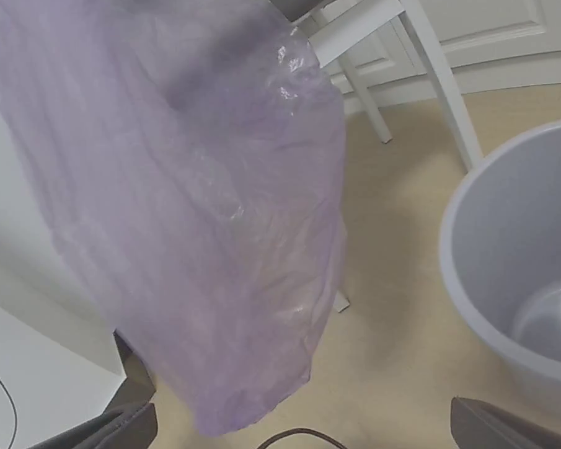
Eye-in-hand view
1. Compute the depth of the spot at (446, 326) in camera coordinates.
Approximately 41.1 cm.
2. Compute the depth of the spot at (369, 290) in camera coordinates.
Approximately 54.8 cm.
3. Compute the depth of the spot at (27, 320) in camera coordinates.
Approximately 61.4 cm.
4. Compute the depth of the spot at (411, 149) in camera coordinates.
Approximately 74.1 cm.
